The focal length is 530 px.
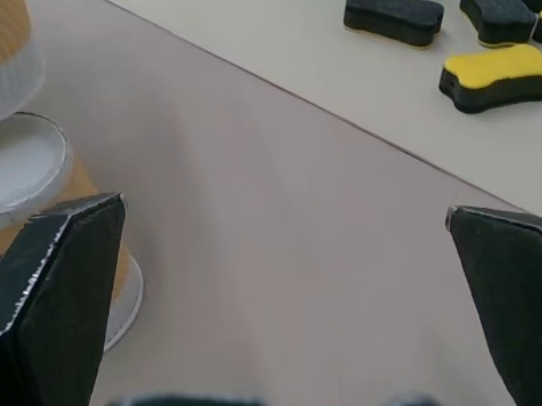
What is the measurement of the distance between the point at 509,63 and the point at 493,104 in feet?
0.092

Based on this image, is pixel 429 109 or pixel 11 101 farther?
pixel 429 109

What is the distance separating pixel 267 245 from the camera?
0.839 ft

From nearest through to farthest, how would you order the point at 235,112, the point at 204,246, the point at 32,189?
the point at 32,189 → the point at 204,246 → the point at 235,112

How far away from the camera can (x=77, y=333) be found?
0.239 feet

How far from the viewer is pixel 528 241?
0.077 meters

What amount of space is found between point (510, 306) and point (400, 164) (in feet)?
0.736

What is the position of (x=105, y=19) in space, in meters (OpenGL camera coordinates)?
(-0.138, 0.154, -0.430)

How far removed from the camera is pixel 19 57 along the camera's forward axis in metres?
0.167

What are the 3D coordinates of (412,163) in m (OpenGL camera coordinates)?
(0.080, 0.023, -0.303)

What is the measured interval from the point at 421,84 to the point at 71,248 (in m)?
0.329

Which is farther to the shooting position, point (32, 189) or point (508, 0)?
point (508, 0)

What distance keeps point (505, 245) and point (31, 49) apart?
0.160 metres

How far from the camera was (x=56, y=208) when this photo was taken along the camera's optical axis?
83 millimetres

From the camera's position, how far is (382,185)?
0.290 meters

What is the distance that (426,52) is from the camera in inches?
15.29

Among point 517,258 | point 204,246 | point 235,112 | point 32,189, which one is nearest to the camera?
point 517,258

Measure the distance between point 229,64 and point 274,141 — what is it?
3.72 inches

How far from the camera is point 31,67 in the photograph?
17.4 centimetres

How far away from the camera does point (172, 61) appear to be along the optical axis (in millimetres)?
382

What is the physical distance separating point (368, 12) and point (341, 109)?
97 millimetres

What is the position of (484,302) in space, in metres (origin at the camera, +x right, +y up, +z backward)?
(0.037, -0.017, -0.092)

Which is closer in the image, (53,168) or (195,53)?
(53,168)
